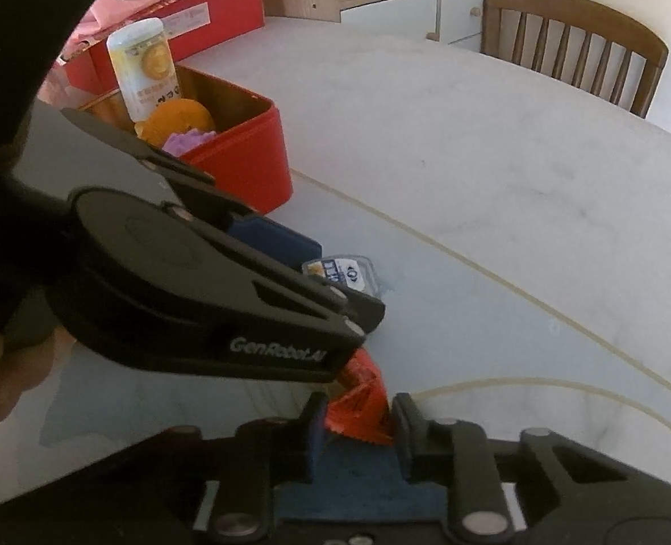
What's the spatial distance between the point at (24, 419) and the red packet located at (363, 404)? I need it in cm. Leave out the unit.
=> 18.7
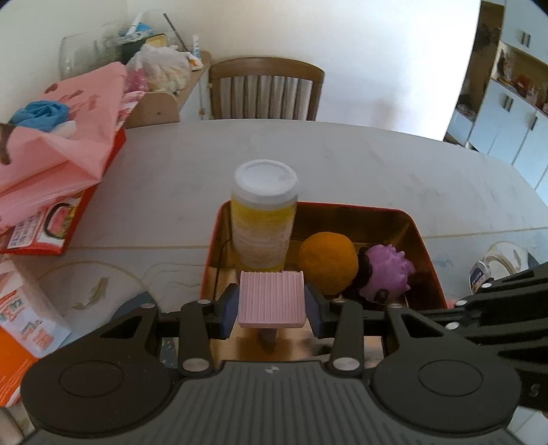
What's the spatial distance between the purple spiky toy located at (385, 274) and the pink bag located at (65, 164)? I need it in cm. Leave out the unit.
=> 27.2
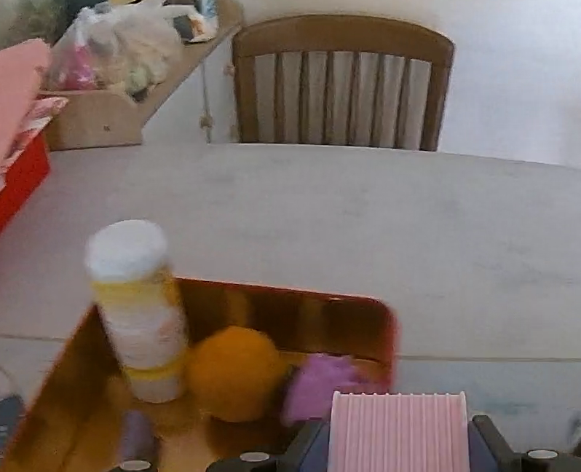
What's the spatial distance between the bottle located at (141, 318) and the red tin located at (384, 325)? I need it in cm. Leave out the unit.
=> 13.6
